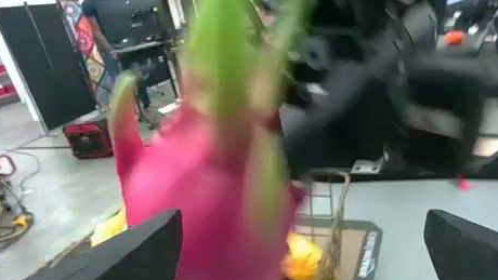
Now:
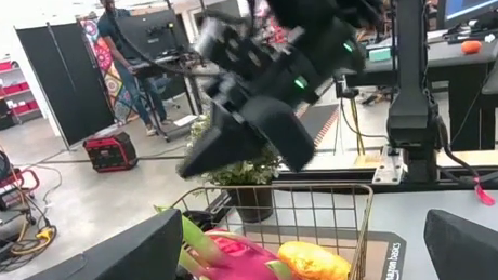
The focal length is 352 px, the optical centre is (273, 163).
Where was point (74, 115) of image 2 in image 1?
[53, 99]
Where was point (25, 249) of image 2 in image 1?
[0, 236]
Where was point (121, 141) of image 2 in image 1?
[103, 127]
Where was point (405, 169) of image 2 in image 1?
[386, 158]
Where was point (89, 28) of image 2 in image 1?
[70, 10]
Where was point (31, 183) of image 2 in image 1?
[7, 169]
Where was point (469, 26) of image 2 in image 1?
[453, 18]
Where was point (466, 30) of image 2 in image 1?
[450, 22]
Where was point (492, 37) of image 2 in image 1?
[475, 29]
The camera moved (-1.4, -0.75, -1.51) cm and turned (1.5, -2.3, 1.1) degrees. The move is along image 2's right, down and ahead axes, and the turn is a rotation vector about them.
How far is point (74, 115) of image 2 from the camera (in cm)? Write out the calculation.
Same point in image 1: (53, 99)
Lens distortion: small
Corrected for the turn = (53, 99) rotated by (-1.5, 2.3, -1.1) degrees = (72, 114)
Disparity in x = 72 - 74 = -2 px, too small to triangulate
Depth by eye ≈ 453.4 cm
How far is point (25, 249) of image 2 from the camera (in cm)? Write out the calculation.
Same point in image 1: (0, 236)
Lens distortion: small
Corrected for the turn = (0, 236) rotated by (-1.5, 2.3, -1.1) degrees = (22, 248)
Disparity in x = 22 - 25 = -3 px, too small to triangulate
Depth by eye ≈ 251.0 cm
